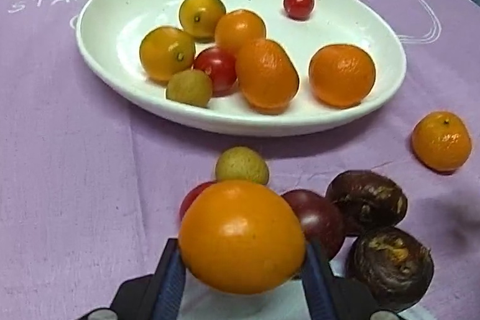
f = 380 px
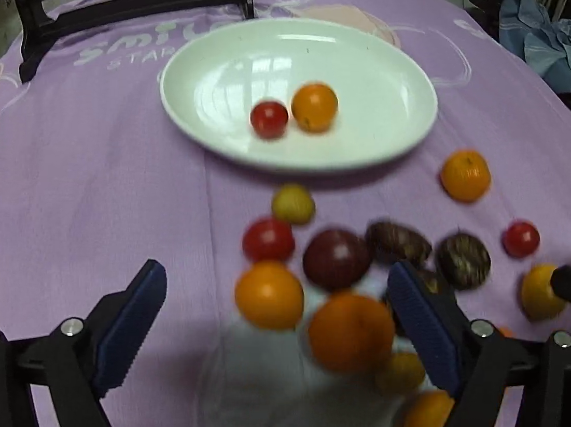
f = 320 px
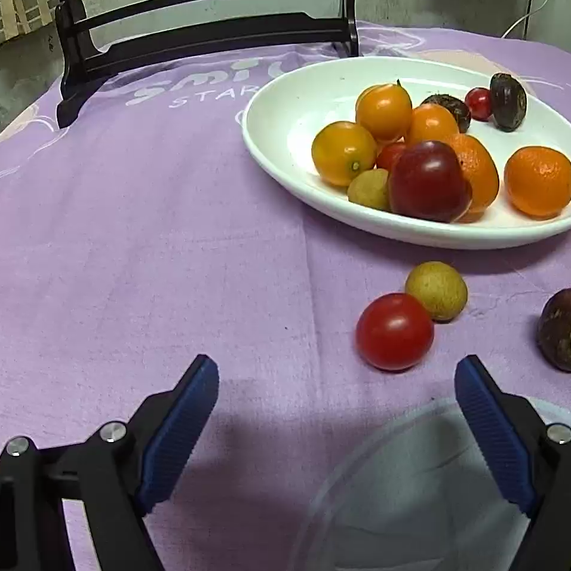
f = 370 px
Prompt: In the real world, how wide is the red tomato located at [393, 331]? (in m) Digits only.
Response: 0.029

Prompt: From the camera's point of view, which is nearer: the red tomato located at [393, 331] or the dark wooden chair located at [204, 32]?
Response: red tomato

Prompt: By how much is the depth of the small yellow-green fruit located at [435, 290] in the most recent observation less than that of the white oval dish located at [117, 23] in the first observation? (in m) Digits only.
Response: 0.144

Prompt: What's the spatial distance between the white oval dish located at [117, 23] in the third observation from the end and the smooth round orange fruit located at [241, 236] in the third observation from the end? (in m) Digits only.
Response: 0.252

